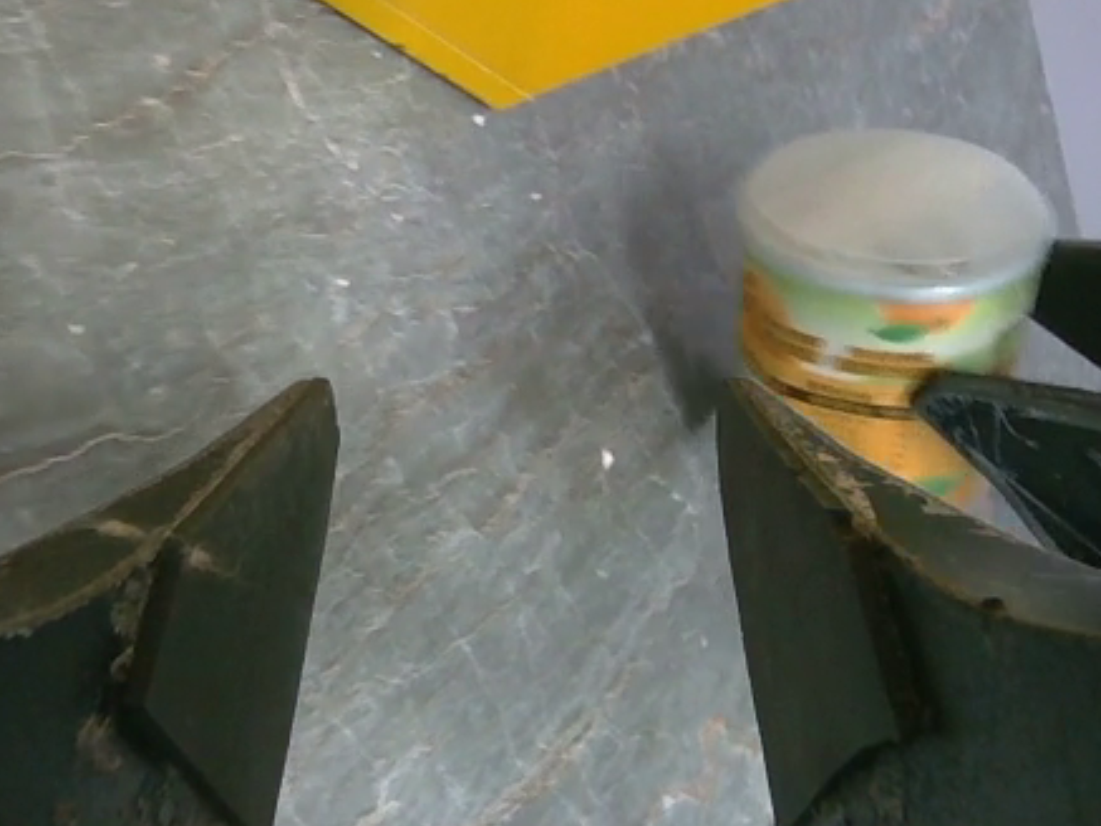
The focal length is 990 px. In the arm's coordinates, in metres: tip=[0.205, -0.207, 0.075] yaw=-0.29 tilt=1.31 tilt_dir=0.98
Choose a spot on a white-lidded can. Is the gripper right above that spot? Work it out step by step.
White-lidded can: pixel (900, 248)
Where the gripper would land: (273, 441)
Offset right in the picture ≈ 0.111 m
Offset up in the picture ≈ 0.047 m
Picture right, in the arm's axes = (cos(yaw), sin(yaw)) = (cos(-0.29), sin(-0.29)) = (0.958, -0.286)
Picture up, in the arm's axes = (-sin(yaw), cos(yaw)) = (0.286, 0.958)
Move = offset right * picture right + offset up * picture up = 0.111 * (0.958, -0.286) + 0.047 * (0.286, 0.958) = (0.120, 0.013) m
Goal = tip + move = (0.205, -0.207) + (0.120, 0.013) = (0.325, -0.194) m
Length of the move = sqrt(0.120^2 + 0.013^2) = 0.121 m
Lined up (within 0.02 m)? 0.121 >= 0.02, so no
